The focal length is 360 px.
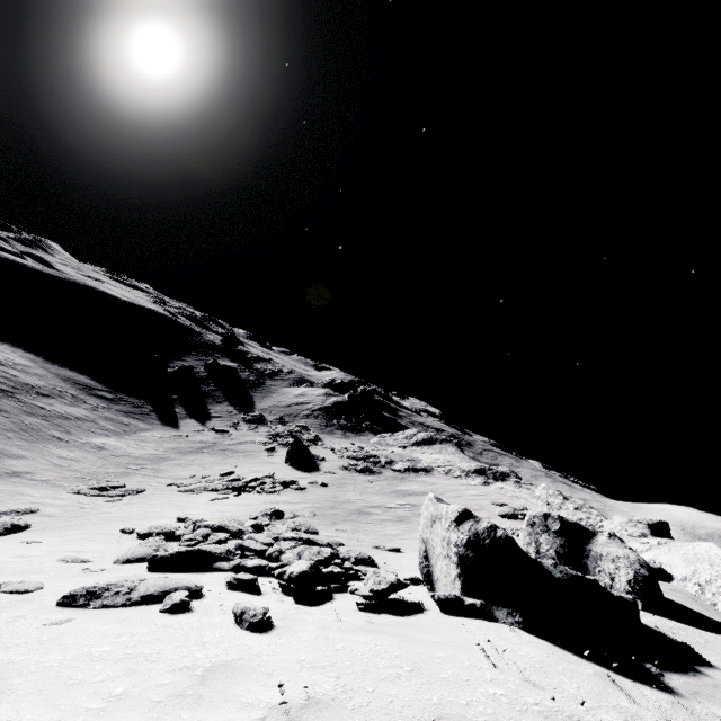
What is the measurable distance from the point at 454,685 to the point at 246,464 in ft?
91.8

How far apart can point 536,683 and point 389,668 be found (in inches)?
67.2

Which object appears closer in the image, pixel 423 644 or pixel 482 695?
pixel 482 695

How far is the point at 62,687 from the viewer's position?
342 centimetres

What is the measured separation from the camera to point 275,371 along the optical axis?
63031 millimetres

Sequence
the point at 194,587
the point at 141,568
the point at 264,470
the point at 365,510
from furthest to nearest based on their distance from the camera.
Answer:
1. the point at 264,470
2. the point at 365,510
3. the point at 141,568
4. the point at 194,587

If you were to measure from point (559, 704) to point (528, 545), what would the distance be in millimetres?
6875

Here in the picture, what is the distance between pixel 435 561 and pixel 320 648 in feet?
12.4

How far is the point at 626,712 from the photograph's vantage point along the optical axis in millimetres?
3838

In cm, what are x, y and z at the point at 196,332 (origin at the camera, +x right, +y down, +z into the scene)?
(-3464, -583, 7619)

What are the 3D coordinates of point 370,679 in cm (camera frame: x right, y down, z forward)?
(10, 332, 375)

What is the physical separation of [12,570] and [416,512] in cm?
1591

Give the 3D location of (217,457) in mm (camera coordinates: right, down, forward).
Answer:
(-12292, 8405, 31094)

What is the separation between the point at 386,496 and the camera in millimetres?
22141

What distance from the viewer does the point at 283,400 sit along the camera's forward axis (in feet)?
165

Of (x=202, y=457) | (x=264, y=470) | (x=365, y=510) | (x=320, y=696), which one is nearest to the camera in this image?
(x=320, y=696)

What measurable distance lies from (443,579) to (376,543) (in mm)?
7500

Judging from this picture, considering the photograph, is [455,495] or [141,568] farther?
[455,495]

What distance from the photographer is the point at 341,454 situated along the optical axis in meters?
32.8

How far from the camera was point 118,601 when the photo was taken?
5.84 m

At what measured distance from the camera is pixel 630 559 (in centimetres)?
846

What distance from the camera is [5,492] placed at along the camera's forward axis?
56.6 feet
